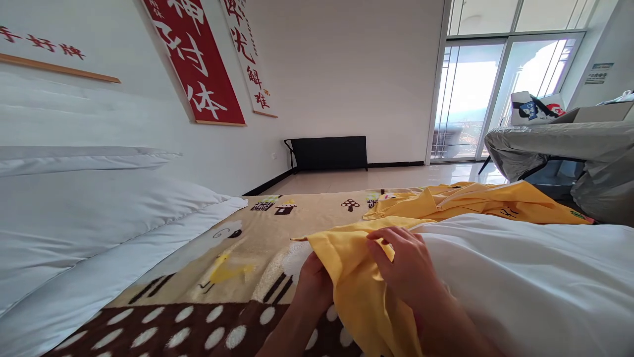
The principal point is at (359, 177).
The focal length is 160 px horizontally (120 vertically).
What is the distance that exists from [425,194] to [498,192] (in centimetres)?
25.2

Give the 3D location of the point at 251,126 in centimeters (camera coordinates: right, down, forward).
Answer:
(-108.1, -67.5, 159.1)

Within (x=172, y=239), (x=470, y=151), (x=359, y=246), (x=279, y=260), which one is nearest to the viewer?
(x=359, y=246)

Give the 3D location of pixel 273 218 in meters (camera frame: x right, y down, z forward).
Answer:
(-0.363, 0.232, 0.668)

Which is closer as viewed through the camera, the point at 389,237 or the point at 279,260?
the point at 389,237

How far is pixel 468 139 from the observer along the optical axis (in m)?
4.512

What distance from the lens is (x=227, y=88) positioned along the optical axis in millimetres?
1305

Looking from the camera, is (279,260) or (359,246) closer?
(359,246)

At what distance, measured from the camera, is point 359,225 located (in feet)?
1.444

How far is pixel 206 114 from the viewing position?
1.158 meters

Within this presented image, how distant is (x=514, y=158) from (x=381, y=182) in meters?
1.300

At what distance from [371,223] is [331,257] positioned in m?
0.234

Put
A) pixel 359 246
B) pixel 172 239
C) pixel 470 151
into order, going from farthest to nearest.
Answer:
pixel 470 151 > pixel 172 239 > pixel 359 246

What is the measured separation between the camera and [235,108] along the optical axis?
1404 mm

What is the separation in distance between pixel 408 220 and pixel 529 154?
64.51 inches

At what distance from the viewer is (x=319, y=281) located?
22.8 centimetres

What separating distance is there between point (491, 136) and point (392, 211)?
1.405 metres

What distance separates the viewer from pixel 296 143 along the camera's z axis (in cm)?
232.2

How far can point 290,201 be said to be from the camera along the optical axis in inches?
32.71

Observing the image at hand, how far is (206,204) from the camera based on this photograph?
0.569 m

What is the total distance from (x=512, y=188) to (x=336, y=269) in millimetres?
700

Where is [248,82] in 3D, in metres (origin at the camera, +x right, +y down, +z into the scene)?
(-1.084, -1.217, 1.554)

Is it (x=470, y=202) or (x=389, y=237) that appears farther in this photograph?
(x=470, y=202)
